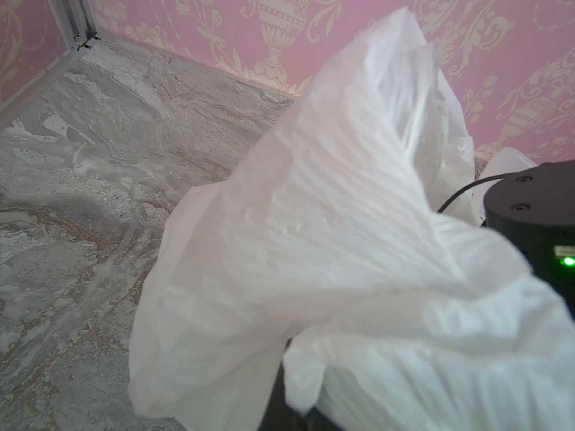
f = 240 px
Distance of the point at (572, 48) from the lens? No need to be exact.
15 in.

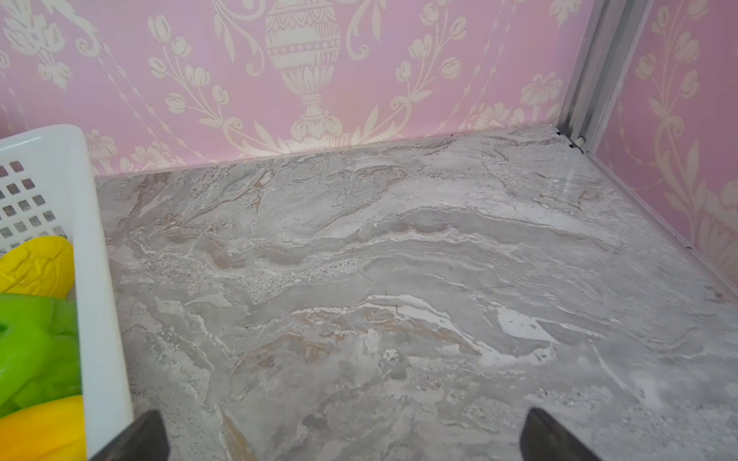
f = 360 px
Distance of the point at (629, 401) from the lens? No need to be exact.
8 in.

